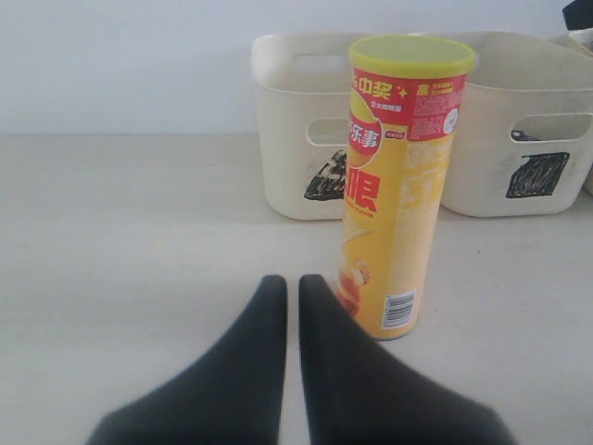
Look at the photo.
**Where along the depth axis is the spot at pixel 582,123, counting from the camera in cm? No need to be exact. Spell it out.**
forty-four centimetres

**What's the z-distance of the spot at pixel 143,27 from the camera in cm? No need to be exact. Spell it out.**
sixty centimetres

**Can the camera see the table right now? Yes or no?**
yes

